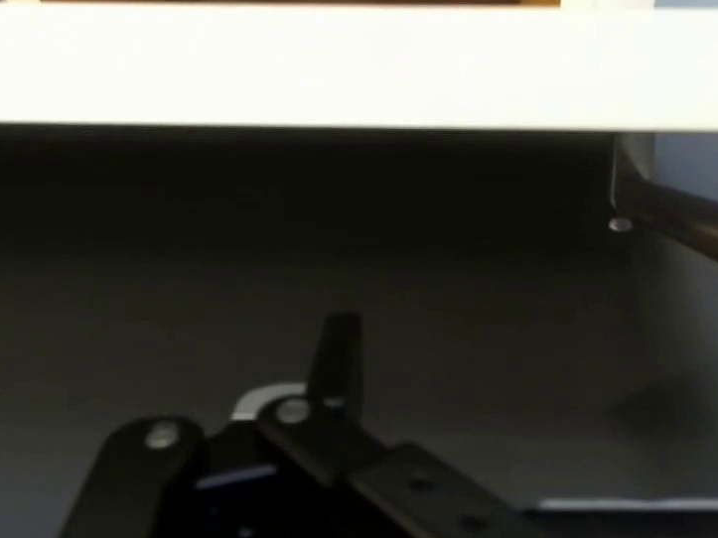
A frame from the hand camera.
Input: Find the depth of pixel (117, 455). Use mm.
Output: I'd say 107mm.
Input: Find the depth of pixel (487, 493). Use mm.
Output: I'd say 89mm.
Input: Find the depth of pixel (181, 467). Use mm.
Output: I'd say 104mm.
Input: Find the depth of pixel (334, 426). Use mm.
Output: I'd say 113mm.
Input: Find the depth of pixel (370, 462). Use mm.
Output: I'd say 97mm.
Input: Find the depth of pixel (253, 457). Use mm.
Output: I'd say 114mm.
